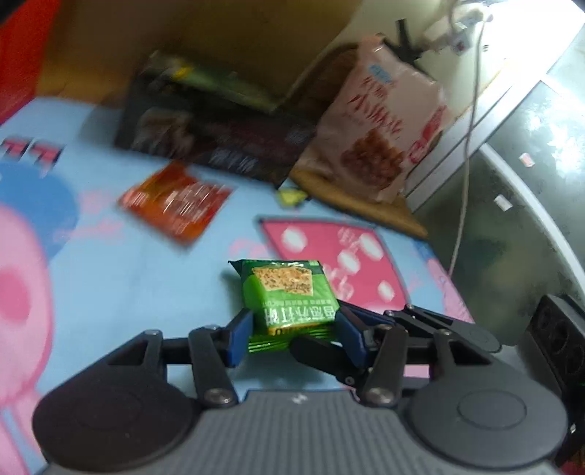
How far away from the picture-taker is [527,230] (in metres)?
0.418

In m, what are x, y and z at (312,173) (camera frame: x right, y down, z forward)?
(0.020, -0.113, 0.386)

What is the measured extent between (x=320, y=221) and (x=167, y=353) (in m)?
0.252

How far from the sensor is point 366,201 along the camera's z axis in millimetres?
427

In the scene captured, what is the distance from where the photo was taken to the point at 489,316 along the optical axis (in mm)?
488

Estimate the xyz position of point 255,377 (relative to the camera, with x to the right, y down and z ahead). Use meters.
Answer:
(-0.026, 0.076, 0.150)

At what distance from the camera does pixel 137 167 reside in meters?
0.203

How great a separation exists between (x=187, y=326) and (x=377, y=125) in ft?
1.172

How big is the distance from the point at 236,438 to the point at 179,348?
49 millimetres

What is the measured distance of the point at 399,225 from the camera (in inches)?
17.57

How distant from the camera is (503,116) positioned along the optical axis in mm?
434

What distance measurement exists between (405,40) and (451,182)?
1.142ft

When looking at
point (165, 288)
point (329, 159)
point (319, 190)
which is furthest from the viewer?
point (329, 159)

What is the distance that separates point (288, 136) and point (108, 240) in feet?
0.676

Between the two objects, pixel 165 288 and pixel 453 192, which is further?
pixel 453 192

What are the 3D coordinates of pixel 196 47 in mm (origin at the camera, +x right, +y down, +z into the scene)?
(-129, -257, 255)

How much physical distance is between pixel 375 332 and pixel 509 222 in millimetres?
553

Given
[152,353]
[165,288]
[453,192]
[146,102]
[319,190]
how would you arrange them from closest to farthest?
[152,353] → [165,288] → [146,102] → [319,190] → [453,192]

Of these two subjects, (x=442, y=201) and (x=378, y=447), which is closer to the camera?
(x=378, y=447)

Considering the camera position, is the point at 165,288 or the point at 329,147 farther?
the point at 329,147

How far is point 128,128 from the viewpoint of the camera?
0.196 metres

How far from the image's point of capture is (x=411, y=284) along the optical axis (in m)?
0.348

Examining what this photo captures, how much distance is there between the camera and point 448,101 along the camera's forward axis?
1.531ft
